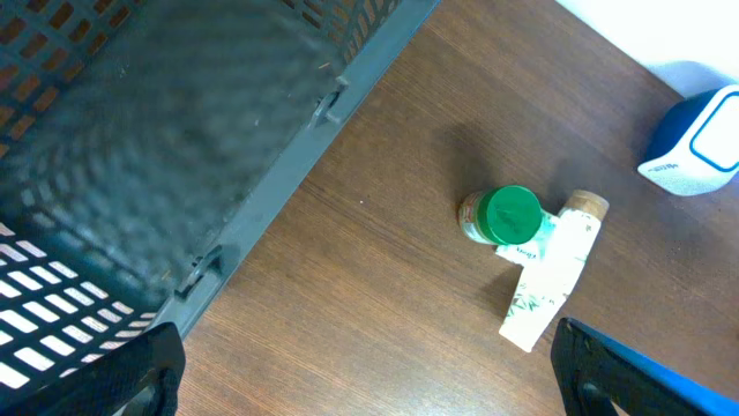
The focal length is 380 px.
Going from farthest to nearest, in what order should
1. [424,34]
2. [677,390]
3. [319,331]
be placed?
[424,34]
[319,331]
[677,390]

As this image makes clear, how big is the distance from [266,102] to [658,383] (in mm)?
456

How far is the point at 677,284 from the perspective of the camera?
533 millimetres

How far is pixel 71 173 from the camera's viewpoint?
16.40 inches

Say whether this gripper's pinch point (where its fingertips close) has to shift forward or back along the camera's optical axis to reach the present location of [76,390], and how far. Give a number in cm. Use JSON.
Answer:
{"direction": "back", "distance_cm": 3.2}

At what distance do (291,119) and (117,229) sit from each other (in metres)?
0.235

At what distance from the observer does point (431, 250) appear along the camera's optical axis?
1.570ft

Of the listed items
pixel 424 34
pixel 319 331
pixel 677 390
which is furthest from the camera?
pixel 424 34

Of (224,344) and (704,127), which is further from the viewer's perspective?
(704,127)

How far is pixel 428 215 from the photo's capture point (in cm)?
48.1

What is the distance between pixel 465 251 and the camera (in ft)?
1.594

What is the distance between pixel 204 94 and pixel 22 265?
0.832 feet

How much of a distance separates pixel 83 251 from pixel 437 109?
451mm

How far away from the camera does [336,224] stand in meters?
0.461

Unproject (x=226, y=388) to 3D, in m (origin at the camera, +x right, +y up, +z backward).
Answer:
(-0.167, -0.209, -0.432)

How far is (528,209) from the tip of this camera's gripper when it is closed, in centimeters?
36.1

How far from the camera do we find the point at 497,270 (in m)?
0.491

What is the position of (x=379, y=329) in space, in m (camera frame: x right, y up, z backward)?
(0.010, -0.150, -0.463)

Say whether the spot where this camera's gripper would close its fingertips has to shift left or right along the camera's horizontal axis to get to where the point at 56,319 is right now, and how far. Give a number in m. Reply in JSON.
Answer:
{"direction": "left", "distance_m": 0.273}

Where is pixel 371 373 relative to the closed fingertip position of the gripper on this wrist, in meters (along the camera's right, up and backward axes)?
(0.001, -0.169, -0.364)

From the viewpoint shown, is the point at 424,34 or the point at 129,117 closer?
the point at 129,117

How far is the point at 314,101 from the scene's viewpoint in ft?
1.516

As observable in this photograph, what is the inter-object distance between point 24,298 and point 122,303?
97 mm

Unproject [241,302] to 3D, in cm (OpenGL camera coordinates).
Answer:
(-15.2, -11.0, -43.9)

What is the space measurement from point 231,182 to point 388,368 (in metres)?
0.296

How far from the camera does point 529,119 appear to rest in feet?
1.674

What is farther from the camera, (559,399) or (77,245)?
(559,399)
